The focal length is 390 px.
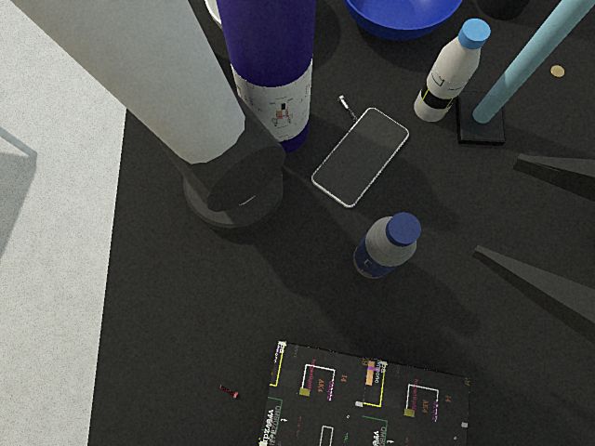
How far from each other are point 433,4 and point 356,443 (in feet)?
2.028

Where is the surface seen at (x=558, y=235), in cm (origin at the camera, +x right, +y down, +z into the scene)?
(34.6, 1.7, 51.1)

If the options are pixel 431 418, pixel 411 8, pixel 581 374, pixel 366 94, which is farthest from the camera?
pixel 411 8

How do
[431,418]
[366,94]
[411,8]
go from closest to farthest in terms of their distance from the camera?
[431,418]
[366,94]
[411,8]

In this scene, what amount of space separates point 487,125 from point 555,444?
40.4cm

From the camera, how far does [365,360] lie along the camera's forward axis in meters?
0.411

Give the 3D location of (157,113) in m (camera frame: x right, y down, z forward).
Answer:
(-0.094, -0.074, 0.260)

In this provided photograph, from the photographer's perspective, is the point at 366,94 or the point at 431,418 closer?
the point at 431,418

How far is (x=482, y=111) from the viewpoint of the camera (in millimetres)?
520

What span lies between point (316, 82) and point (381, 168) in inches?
6.61

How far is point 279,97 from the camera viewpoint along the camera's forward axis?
1.344 feet

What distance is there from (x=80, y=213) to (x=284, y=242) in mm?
1134

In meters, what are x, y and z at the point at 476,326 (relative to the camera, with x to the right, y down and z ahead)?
(0.222, 0.129, 0.478)

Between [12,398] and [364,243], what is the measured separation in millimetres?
1332

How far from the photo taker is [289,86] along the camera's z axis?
399mm

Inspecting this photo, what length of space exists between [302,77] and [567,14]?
255 mm

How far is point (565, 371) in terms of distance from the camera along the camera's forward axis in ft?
1.522

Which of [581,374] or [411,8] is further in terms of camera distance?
[411,8]

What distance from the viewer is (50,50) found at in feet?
5.074

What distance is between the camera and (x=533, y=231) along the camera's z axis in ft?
1.681

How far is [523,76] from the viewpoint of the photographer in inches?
17.44

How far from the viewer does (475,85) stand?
0.575 m

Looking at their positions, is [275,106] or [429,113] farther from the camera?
[429,113]
